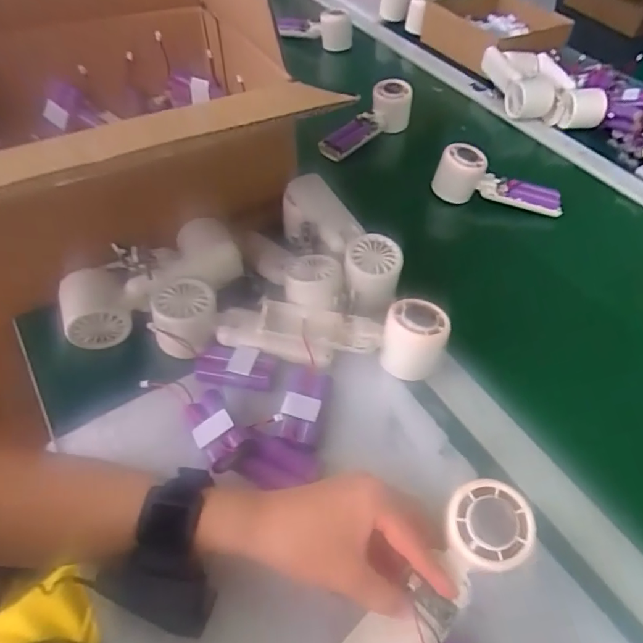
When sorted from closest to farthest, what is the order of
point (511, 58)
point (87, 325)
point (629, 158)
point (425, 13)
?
1. point (87, 325)
2. point (629, 158)
3. point (511, 58)
4. point (425, 13)

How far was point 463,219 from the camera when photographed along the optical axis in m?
0.64

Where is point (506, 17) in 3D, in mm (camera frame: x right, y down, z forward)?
(361, -589, 938)

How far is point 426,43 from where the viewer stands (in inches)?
37.52

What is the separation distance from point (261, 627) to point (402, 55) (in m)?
0.95

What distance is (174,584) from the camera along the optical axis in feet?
0.98

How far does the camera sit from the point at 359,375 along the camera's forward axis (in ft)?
1.40

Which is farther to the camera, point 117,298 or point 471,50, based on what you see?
point 471,50

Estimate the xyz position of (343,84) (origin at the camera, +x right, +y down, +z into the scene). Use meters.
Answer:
(0.048, -0.495, 1.021)

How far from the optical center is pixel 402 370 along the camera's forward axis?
0.42 meters

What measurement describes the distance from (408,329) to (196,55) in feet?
1.45

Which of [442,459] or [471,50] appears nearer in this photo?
[442,459]

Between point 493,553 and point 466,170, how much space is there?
18.03 inches

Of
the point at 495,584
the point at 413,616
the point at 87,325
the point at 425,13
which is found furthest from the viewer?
the point at 425,13

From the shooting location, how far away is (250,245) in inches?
20.70

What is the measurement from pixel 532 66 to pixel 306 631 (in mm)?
874

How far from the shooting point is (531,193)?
59.9 cm

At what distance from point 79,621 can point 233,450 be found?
28.5 centimetres

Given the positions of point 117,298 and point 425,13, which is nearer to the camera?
point 117,298

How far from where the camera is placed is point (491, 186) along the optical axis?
0.61m

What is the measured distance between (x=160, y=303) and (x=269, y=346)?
101 mm

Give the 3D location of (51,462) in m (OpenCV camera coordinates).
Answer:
(-0.184, 0.097, 0.334)

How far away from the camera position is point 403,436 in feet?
1.30
